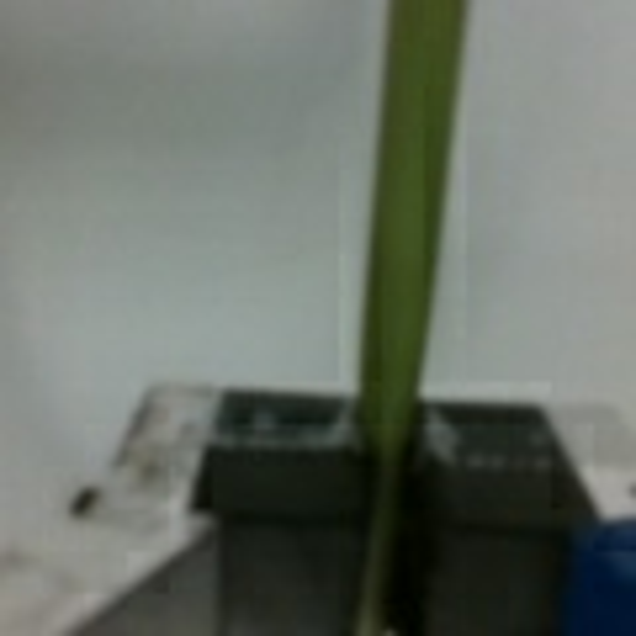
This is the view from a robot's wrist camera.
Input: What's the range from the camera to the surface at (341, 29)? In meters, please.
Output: 0.173
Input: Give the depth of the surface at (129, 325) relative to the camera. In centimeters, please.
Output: 20.5
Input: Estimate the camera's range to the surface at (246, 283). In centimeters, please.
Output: 20.3
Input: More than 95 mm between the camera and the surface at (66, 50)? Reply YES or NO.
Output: YES
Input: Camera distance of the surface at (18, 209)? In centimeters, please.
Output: 18.6
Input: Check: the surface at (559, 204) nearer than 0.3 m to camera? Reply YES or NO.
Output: YES
